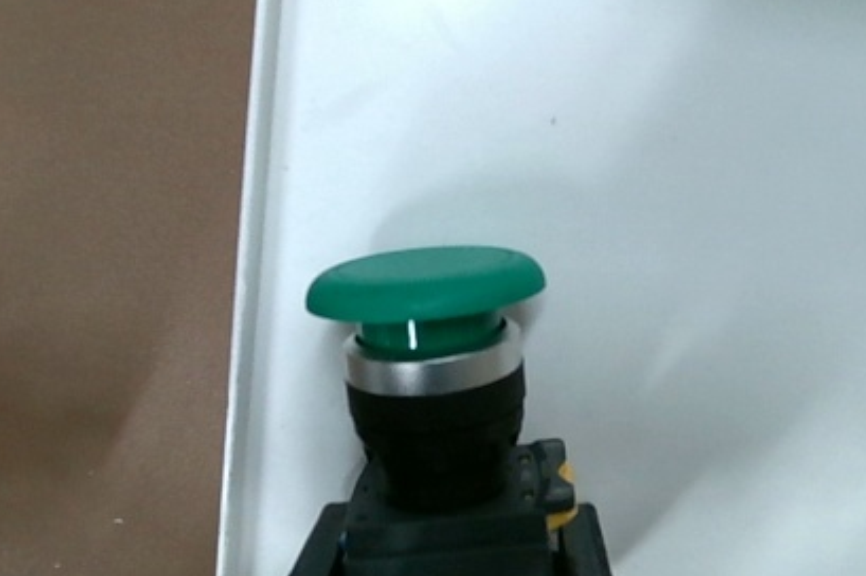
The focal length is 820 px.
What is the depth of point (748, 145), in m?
0.216
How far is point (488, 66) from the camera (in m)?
0.214
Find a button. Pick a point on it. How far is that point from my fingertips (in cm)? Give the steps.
Where the fingertips would meet: at (459, 545), depth ≈ 16.4 cm
Button: at (426, 291), depth ≈ 13.6 cm
Ahead = object depth − fingertip depth = 13.6 − 16.4 = -2.8 cm
Right of the fingertips ≈ -0.4 cm
Down from the fingertips ≈ -5.2 cm
Total distance = √(ahead² + right² + down²) = √((-2.8)² + (-0.4)² + (-5.2)²) = 5.9 cm
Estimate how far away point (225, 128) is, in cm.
23.1
